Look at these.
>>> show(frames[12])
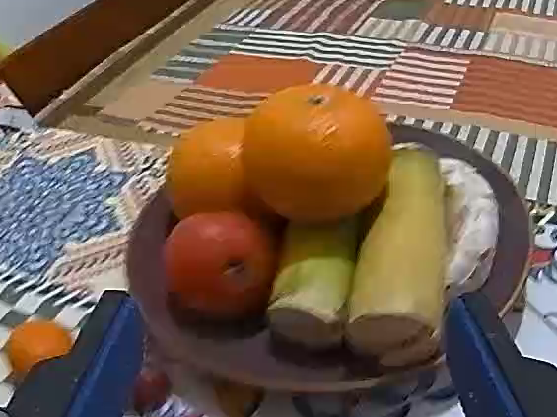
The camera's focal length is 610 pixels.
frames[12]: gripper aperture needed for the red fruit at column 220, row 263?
~0.047 metres.
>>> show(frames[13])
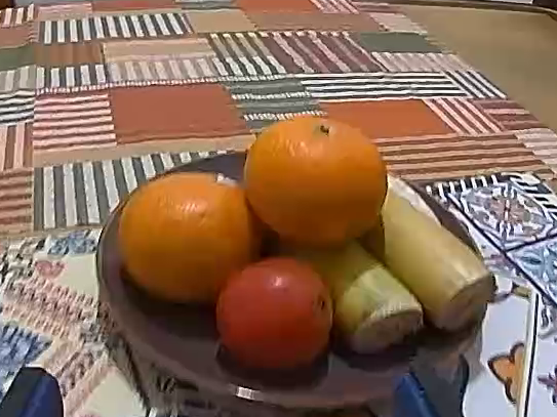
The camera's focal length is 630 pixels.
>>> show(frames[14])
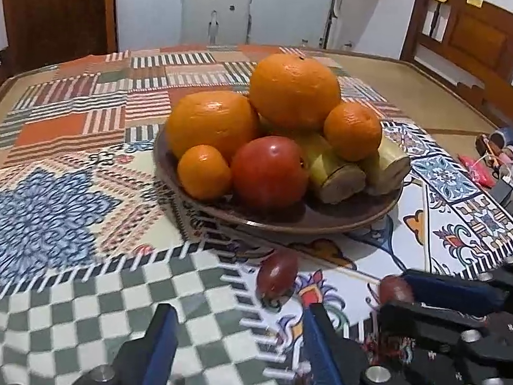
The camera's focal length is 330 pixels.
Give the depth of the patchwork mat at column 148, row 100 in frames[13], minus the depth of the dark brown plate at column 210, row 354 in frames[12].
0.676 metres.
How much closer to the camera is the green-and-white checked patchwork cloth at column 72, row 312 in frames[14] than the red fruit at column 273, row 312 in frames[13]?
0.087 metres.
